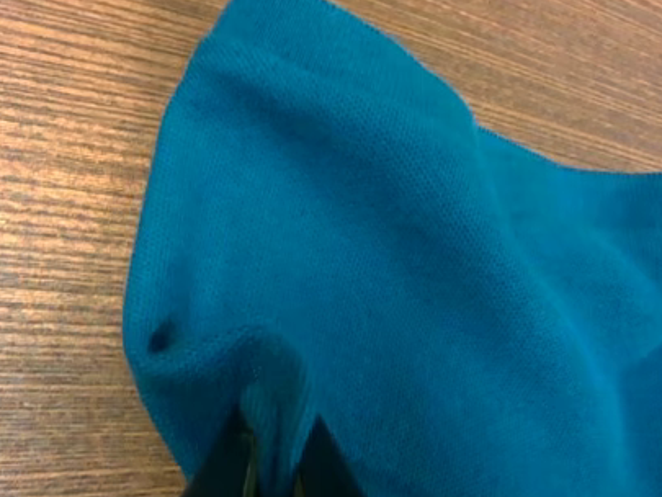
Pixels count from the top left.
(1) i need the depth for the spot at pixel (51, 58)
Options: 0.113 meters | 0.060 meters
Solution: 0.113 meters
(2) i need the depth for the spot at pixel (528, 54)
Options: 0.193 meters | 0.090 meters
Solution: 0.193 meters
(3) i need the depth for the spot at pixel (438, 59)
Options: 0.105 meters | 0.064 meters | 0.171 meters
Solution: 0.171 meters
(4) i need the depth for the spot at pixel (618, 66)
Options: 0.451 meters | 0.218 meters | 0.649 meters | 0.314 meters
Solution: 0.218 meters
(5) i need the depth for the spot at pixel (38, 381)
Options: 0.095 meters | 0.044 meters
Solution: 0.095 meters
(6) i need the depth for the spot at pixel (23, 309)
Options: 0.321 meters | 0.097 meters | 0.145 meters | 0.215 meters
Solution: 0.097 meters
